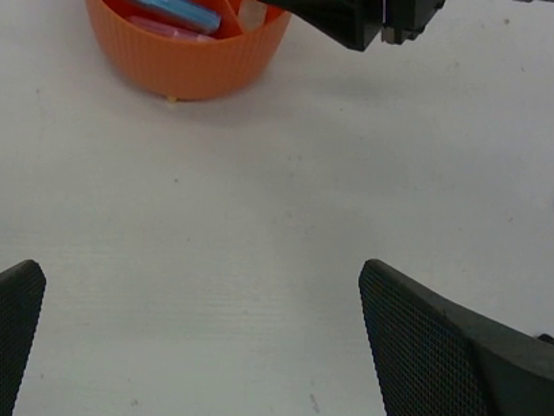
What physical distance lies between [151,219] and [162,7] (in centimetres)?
14.1

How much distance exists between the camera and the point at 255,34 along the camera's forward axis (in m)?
0.32

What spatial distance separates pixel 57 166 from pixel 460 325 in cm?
33.0

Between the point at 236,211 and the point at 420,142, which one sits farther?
the point at 420,142

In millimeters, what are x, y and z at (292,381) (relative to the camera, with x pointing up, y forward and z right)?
(-116, 356, 10)

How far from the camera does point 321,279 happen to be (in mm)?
380

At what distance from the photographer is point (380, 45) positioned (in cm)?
45.0

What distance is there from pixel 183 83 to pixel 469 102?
239 mm

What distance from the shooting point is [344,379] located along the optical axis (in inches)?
14.29

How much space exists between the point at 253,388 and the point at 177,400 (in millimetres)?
50

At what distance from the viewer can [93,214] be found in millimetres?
360

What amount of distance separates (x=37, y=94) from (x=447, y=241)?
32.5 cm

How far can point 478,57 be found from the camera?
18.35 inches

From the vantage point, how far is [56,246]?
1.145 feet

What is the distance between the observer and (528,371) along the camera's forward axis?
0.08 meters

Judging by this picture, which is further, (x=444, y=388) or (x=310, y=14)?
(x=310, y=14)

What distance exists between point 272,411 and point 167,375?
0.07 m

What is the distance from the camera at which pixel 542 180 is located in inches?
17.38

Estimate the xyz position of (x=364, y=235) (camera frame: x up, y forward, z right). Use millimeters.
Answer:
(-20, 397, 63)

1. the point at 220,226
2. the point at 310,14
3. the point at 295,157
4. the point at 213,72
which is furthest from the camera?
the point at 295,157

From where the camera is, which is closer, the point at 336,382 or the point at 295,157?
the point at 336,382

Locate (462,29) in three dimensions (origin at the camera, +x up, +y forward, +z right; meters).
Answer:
(0.154, 0.472, 0.158)

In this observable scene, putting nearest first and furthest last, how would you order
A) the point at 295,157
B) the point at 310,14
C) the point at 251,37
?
the point at 310,14 < the point at 251,37 < the point at 295,157
